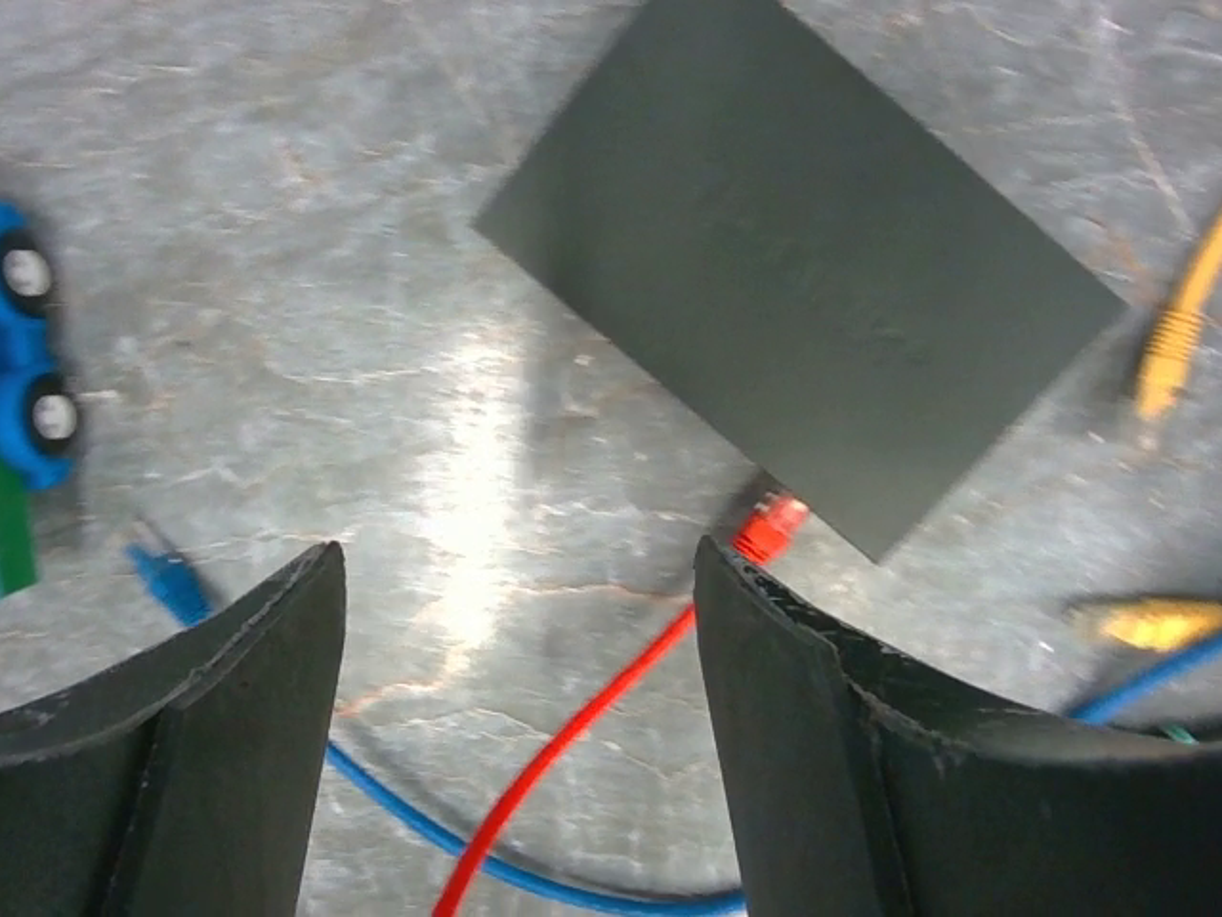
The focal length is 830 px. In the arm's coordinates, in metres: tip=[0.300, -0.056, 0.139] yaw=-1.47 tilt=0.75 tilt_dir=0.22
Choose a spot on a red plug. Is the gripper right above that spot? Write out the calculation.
Red plug: at (774, 520)
Going straight down, the gripper lands at: (566, 465)
Offset right in the picture ≈ 0.065 m
Offset up in the picture ≈ -0.015 m
Picture right, in the arm's axes = (cos(yaw), sin(yaw)) = (cos(-1.47), sin(-1.47)) = (0.101, -0.995)
Picture up, in the arm's axes = (-sin(yaw), cos(yaw)) = (0.995, 0.101)
Move = offset right * picture right + offset up * picture up = 0.065 * (0.101, -0.995) + (-0.015) * (0.995, 0.101) = (-0.008, -0.066) m
Target = tip + move = (0.300, -0.056) + (-0.008, -0.066) = (0.292, -0.122) m
Length of the move = sqrt((-0.008)^2 + (-0.066)^2) = 0.066 m
Lined up (within 0.02 m)? 0.066 >= 0.02, so no
